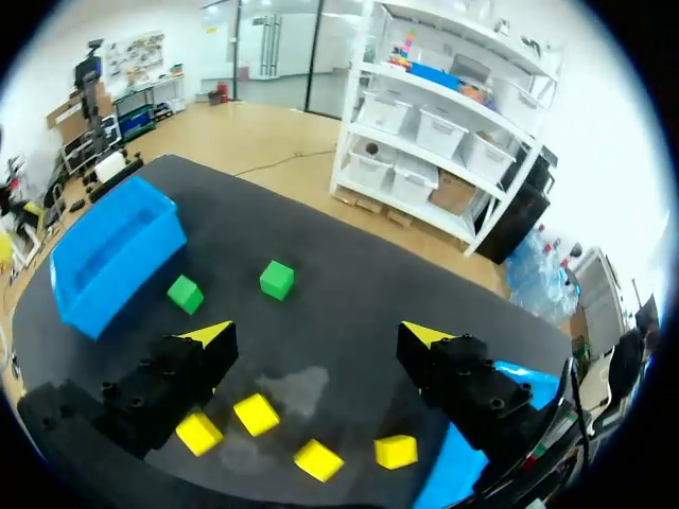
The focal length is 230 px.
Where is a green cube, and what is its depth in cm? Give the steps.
Location: (277, 280)
Opposite edges: (269, 294), (283, 265)
Size in pixels = √((283 − 269)² + (294 − 265)²) = 32 px
True size ≈ 3.8 cm
Distance = focal length × true size / size in pixels = 230 × 3.8 / 32 = 27.3 cm
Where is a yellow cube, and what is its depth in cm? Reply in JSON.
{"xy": [256, 413], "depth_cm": 15.0}
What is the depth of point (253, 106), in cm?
299.1
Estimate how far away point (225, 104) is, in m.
3.099
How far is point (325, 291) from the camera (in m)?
0.279
